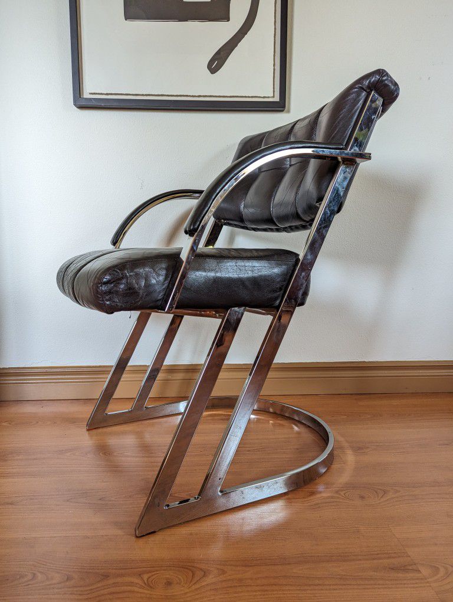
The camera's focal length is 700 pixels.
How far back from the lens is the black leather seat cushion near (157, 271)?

approx. 1133 millimeters

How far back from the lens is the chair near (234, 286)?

approx. 1193 millimeters

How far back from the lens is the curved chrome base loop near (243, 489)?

approx. 1219 millimeters

